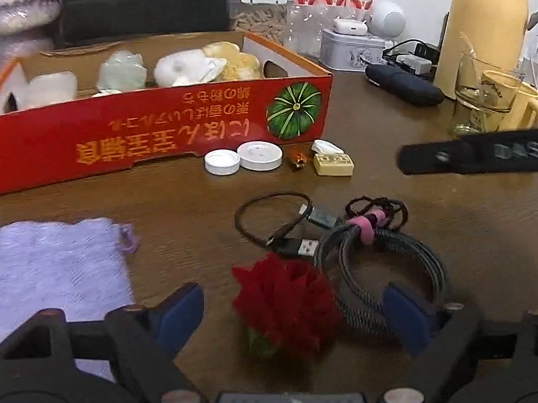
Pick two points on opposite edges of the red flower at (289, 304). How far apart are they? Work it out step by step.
Actual size ~ 4.4 cm
Opposite edges: (243, 321), (331, 290)
Size in pixels = sqrt((331 - 243)**2 + (321 - 290)**2) = 93 px
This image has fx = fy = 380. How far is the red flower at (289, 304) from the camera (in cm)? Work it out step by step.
Depth = focal length * actual size / size in pixels = 380 * 4.4 / 93 = 18.0 cm
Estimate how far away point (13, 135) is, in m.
0.227
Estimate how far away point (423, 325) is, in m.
0.101
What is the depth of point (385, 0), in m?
0.718
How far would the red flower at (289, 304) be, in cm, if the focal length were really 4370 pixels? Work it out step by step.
Depth = focal length * actual size / size in pixels = 4370 * 4.4 / 93 = 206.8 cm
